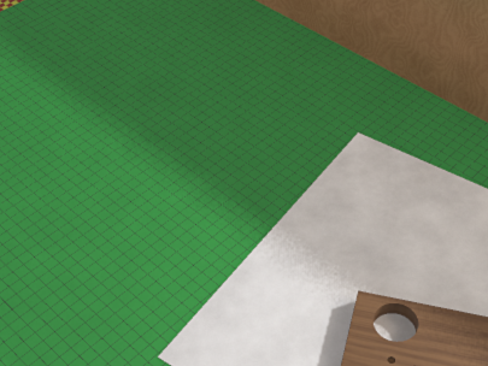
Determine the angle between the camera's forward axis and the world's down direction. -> 44°.
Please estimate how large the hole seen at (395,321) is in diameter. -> 4.6cm.
